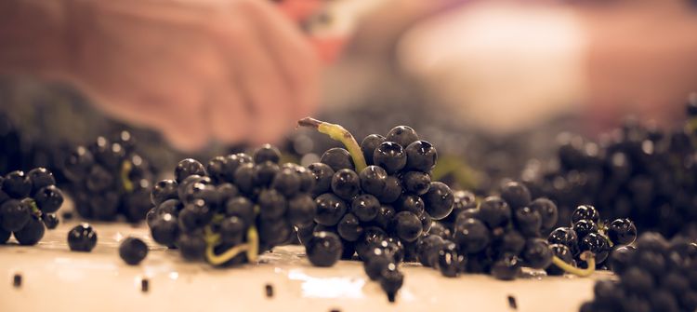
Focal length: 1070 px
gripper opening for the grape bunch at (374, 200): 5.9 cm
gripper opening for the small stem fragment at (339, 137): 0.6 cm
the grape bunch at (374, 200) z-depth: 43.3 cm
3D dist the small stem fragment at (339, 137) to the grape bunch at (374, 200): 3.1 cm
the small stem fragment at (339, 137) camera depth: 44.3 cm
